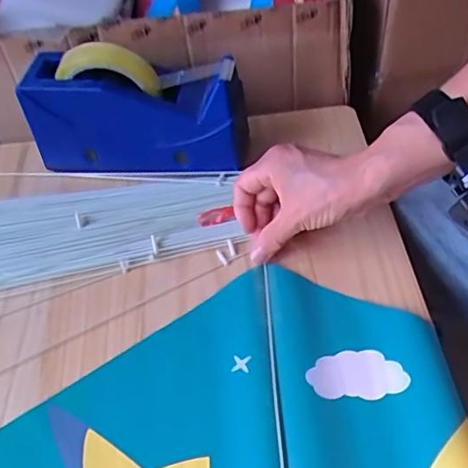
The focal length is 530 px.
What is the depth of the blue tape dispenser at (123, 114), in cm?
51.6
